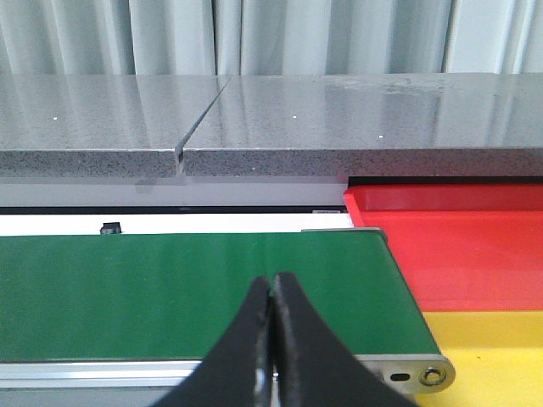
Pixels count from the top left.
Q1. Determine whether pixel <277, 344> or pixel <528, 172> is closer to the camera.
A1. pixel <277, 344>

Q2. Estimate how far from the lens pixel <181, 365> is. Report lengths in millimetres. Digits only.
A2. 244

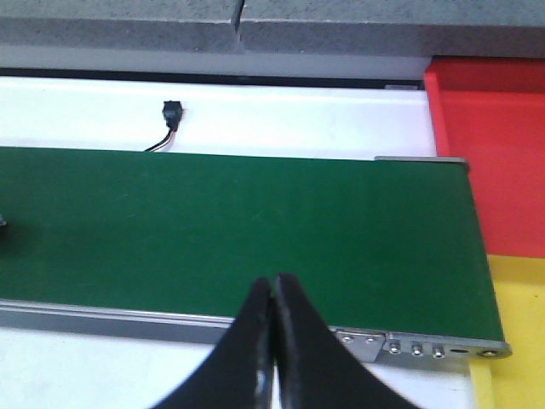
Q3. Determine whether pixel <360, 209> or pixel <479, 51> is closer to the camera.
A3. pixel <360, 209>

Q4. Estimate how far from the lens pixel <436, 342> is. Report lengths in millimetres. Digits only.
A4. 268

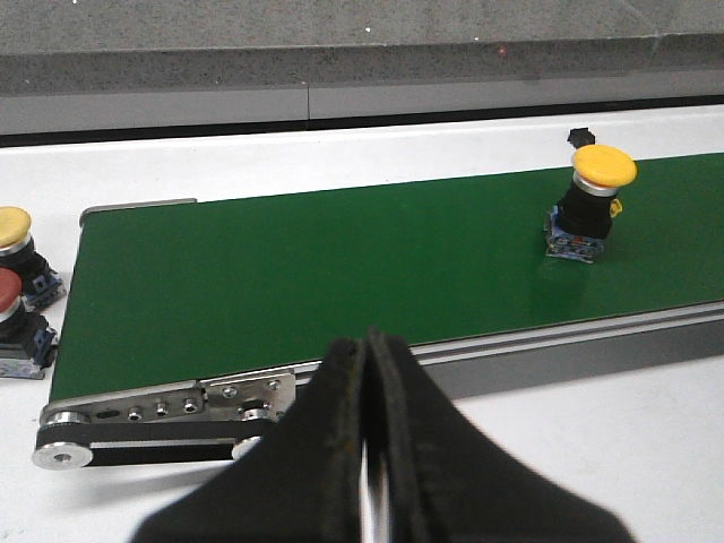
Q5. Determine whether pixel <251, 338> or pixel <408, 161> is closer to the camera.
A5. pixel <251, 338>

Q6. Estimate how far from the lens pixel <536, 493> is. Report lengths in millimetres. Digits only.
A6. 61

